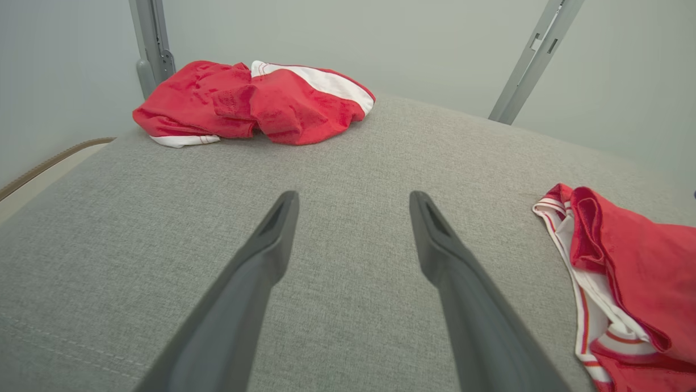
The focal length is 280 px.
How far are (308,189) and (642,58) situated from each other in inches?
36.21

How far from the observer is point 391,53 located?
720 millimetres

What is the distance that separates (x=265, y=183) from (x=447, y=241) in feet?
0.654

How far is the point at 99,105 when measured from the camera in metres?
0.575

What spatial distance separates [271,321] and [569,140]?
0.965 metres

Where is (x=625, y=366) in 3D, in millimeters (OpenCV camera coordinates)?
(193, 119, 186)

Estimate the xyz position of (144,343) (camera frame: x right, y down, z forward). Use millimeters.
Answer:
(-123, 89, 163)

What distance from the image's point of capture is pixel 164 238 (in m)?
0.199

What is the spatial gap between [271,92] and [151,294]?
190 millimetres

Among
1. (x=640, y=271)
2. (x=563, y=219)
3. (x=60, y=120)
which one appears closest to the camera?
(x=640, y=271)

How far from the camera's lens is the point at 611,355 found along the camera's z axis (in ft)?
0.614

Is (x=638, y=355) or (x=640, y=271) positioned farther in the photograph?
(x=640, y=271)

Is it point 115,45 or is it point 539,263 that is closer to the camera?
point 539,263

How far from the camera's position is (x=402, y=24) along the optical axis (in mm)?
676

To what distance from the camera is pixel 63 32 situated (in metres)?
0.457

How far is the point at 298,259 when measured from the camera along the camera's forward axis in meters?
0.207

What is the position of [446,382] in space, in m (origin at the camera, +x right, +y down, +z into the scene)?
(0.062, 0.117, 0.176)

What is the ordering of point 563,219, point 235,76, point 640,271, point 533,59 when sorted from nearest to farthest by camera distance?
1. point 640,271
2. point 563,219
3. point 235,76
4. point 533,59

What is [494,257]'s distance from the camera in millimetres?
238

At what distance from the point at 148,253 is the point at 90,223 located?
0.185 ft

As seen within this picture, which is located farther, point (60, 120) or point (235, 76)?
point (60, 120)

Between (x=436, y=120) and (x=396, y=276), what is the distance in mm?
292

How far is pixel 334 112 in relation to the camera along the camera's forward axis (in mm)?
332
